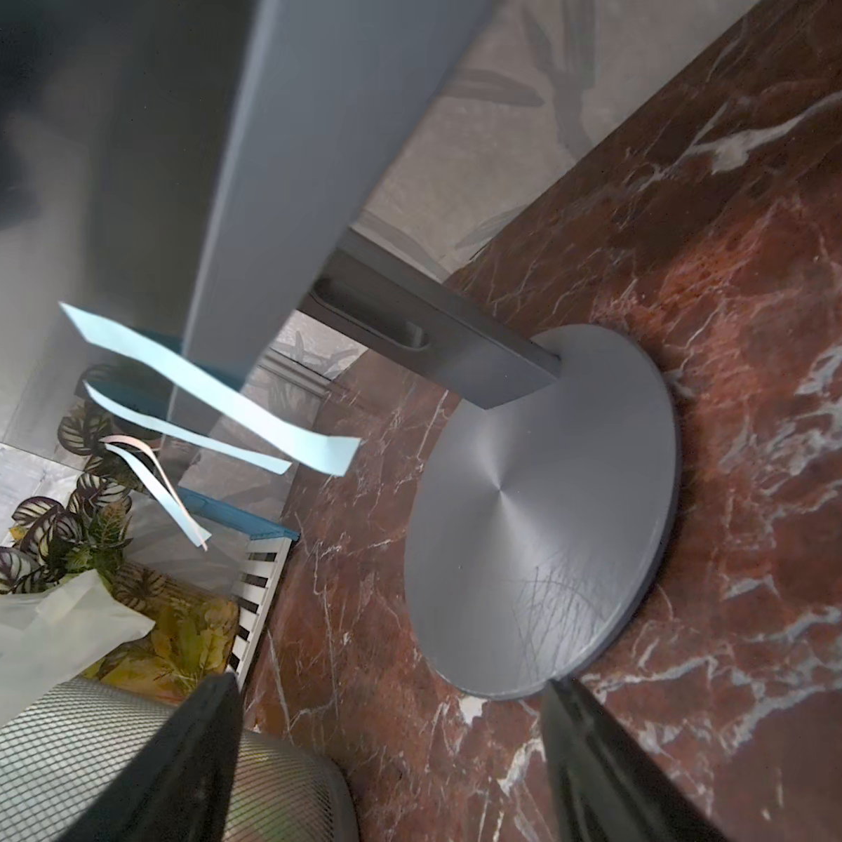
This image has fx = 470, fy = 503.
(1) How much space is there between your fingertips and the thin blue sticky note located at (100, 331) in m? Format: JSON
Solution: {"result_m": 0.105}
